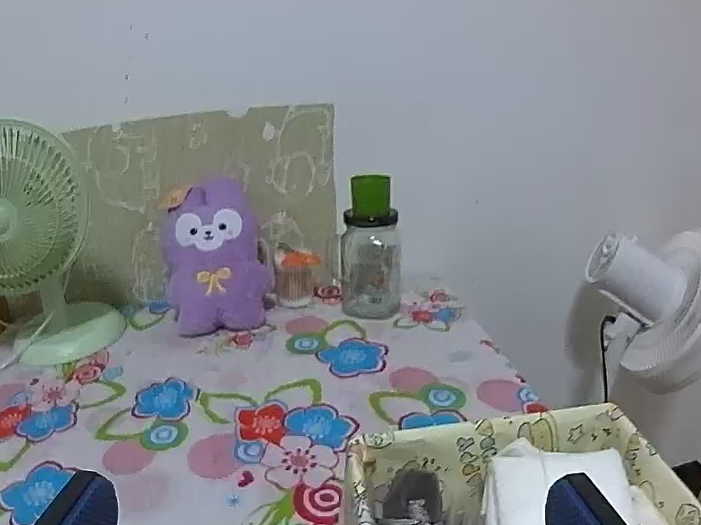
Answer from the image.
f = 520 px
Q1. Compared to the green desk fan at <8, 223>, does the purple plush toy at <214, 257> lie to the left or the right in this wrist-camera image?
A1. right

Q2. Judging by the photo, is the green desk fan at <8, 223> more to the left or more to the right than the white floor fan at <670, 308>?
A2. left

Q3. Considering the location of the green lid at <371, 197>, what displacement along the camera's left/right, up/down and forward/back would the yellow patterned fabric box at <674, 516> need to reach it? [meters]
A3. 0.15 left / 0.28 up / 0.40 forward

Q4. Depth from the camera, the yellow patterned fabric box at <674, 516> as reference: is the purple plush toy at <214, 257> closer or farther?
A4. farther

